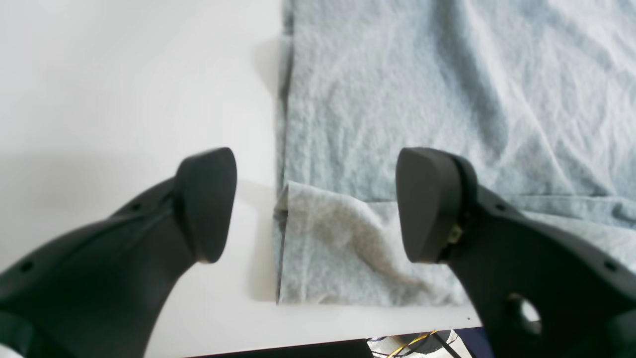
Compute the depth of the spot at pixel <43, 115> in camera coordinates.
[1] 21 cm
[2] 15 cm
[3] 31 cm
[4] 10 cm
[1]
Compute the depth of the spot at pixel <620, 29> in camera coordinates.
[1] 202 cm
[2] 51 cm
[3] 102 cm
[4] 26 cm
[4]
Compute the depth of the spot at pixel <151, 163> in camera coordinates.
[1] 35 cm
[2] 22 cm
[2]
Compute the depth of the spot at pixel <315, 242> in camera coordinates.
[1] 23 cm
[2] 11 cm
[1]
